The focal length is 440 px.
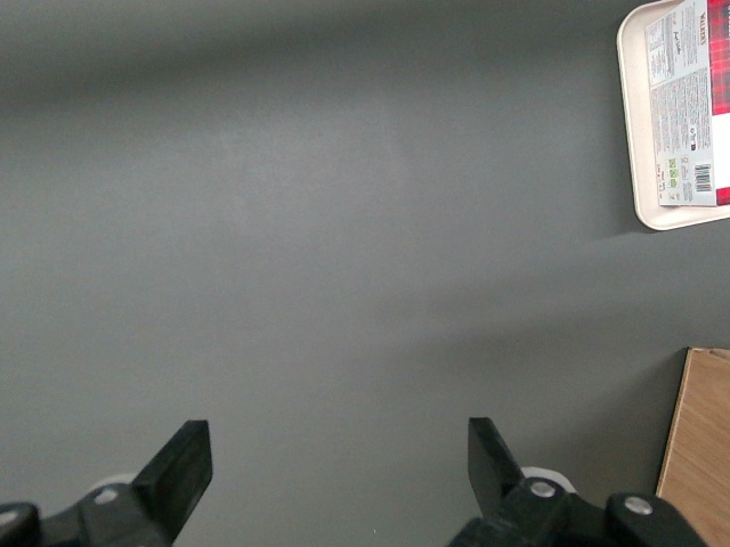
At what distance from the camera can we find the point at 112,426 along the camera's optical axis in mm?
607

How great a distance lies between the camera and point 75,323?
22.91 inches

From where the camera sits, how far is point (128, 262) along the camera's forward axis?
1.863 ft

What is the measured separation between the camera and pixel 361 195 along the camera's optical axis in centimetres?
54.7

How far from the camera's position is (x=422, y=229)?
21.71 inches

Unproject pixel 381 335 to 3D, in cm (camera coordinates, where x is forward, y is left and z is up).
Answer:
(57.5, -1.7, -7.3)

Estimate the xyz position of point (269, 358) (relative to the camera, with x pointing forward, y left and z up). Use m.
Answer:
(0.586, 0.130, -0.105)

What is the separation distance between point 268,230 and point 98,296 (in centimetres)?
24.3

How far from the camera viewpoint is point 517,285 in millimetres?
558

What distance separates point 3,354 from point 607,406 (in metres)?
0.750

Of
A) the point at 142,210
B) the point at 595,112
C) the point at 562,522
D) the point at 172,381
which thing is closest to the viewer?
the point at 562,522

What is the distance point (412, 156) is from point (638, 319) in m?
0.352

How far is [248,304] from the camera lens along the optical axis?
573 millimetres

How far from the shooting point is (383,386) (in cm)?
58.7

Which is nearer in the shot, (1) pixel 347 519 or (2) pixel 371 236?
(2) pixel 371 236

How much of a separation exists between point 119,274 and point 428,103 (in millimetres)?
446

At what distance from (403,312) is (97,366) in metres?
0.416

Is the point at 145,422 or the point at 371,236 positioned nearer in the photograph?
the point at 371,236

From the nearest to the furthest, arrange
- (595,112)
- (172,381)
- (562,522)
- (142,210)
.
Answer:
(562,522)
(595,112)
(142,210)
(172,381)

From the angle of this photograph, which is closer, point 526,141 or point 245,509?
point 526,141

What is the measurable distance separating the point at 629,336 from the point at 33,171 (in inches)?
30.78

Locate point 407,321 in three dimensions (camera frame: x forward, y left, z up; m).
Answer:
(0.571, -0.051, -0.055)

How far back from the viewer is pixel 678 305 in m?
0.554
